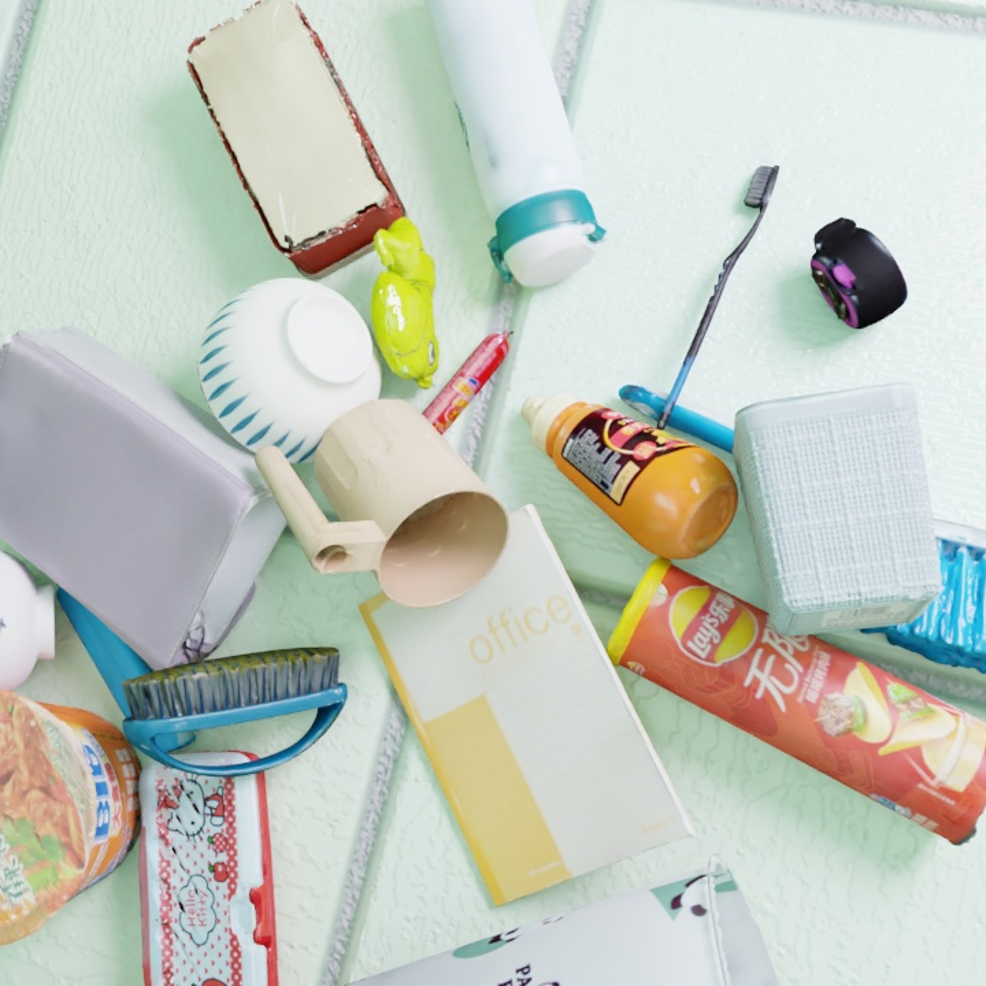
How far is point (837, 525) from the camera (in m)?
0.62
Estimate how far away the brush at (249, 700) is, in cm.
76.8
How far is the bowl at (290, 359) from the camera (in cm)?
77.6
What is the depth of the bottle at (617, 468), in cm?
74.8
